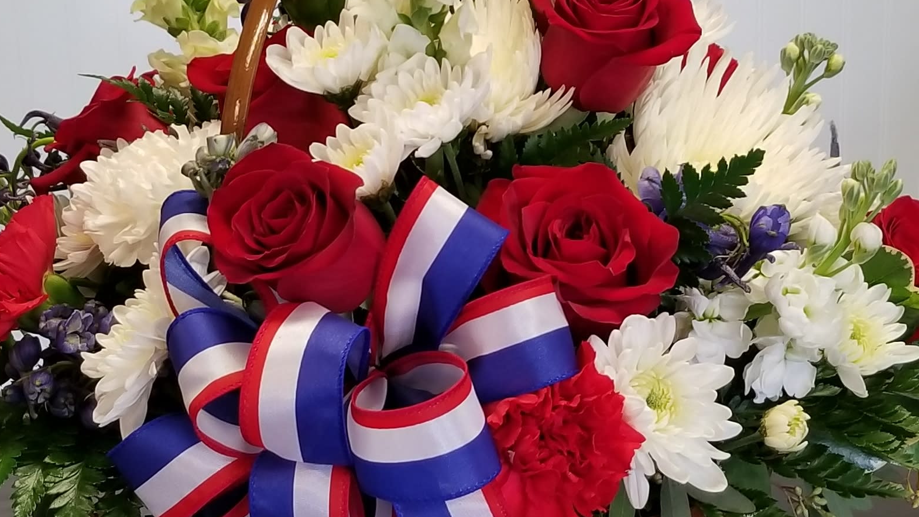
- Q: distance between the white chrysanthemum located at [731, 133] and the red white and blue ribbon bow located at [351, 450] in cm? A rough figure will do. Spell it out.
- Twenty-one centimetres.
- I want to know how far the red white and blue ribbon bow is from the camera. Give it in cm. A rough figure will do. Spell it out.
- Sixty-two centimetres.
- Depth to the white chrysanthemum located at [731, 133], please. Give it in cm. A rough figure will do. Spell it out.
- Seventy centimetres.
- Please tell me the depth of the surface at [189, 227] as seen from the camera. Give it in cm. A rough figure will do. Spell it out.
- Sixty-five centimetres.
- Report the depth value at the red carnation located at [566, 450]. Give it in cm. A rough figure will do. Spell it out.
- Sixty centimetres.
- Can you tell if the red rose bud located at [583, 243] is closer to the camera than the surface at [199, 9]?
- Yes.
